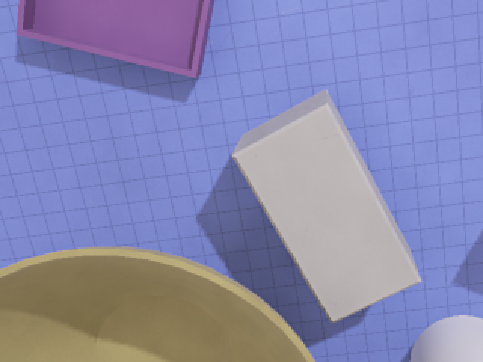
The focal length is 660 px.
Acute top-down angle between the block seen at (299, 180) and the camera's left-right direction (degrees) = 60
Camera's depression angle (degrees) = 74
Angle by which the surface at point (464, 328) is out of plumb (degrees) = 3
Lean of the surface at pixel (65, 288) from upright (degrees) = 38
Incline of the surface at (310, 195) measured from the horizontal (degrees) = 0
